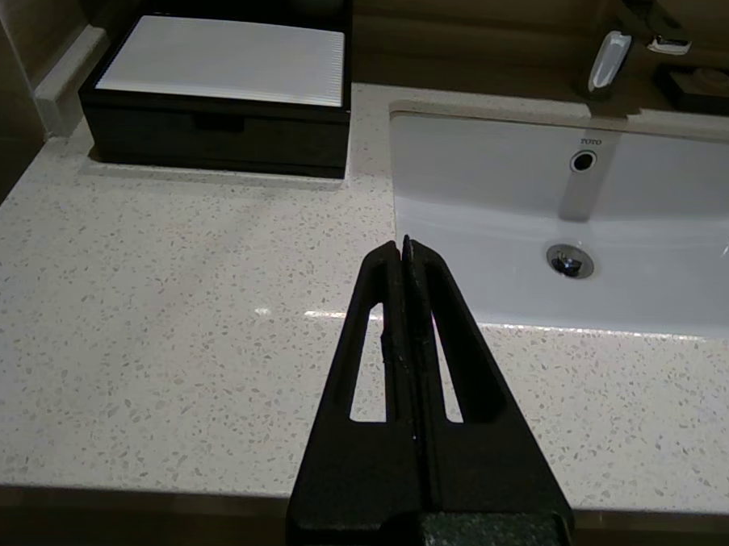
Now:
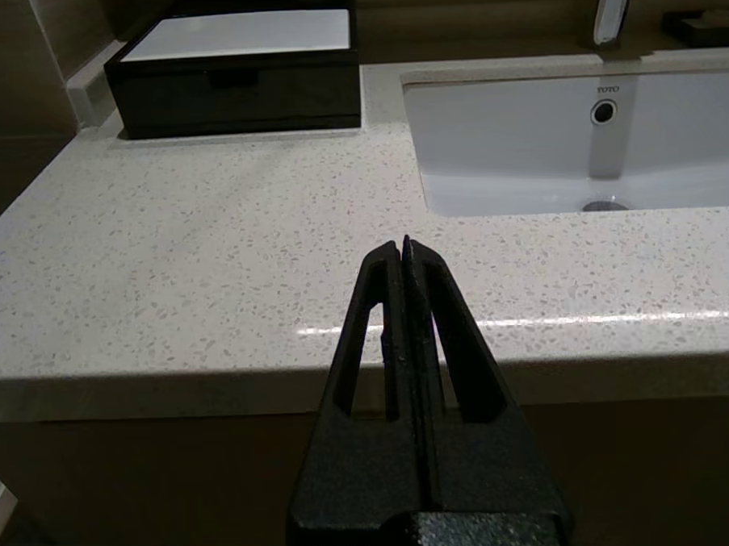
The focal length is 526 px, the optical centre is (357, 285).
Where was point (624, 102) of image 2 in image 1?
[604, 156]
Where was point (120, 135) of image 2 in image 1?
[91, 153]
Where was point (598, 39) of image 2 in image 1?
[591, 87]
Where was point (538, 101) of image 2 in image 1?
[523, 145]
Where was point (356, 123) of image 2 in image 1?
[339, 174]
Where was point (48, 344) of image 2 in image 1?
[21, 444]
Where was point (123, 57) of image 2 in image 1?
[99, 80]
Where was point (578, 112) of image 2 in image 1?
[558, 159]
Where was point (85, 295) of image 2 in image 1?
[58, 382]
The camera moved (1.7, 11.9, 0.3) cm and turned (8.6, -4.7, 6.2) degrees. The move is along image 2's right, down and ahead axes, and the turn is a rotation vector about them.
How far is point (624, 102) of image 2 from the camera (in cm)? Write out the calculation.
Match in image 1: (604, 156)
Lens distortion: small
With the camera's turn undone = (604, 156) rotated by (-8.6, 4.7, -6.2) degrees = (639, 205)
Shift in y = 205 − 102 = 103 px
Pixels from centre = 205 − 285 = -80 px
Depth = (focal length × move down − pixels from centre × move ahead) ÷ shift = (526 × 11.9 − (-80) × 0.3) ÷ 103 = (6259.4 − (-24)) ÷ 103 = 6283.4 ÷ 103 = 61.0 cm
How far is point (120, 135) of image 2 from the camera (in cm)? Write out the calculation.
Match in image 1: (91, 153)
Lens distortion: small
With the camera's turn undone = (91, 153) rotated by (-8.6, 4.7, -6.2) degrees = (140, 263)
Shift in y = 263 − 135 = 128 px
Pixels from centre = 263 − 285 = -22 px
Depth = (focal length × move down − pixels from centre × move ahead) ÷ shift = (526 × 11.9 − (-22) × 0.3) ÷ 128 = (6259.4 − (-6.6)) ÷ 128 = 6266 ÷ 128 = 49.0 cm
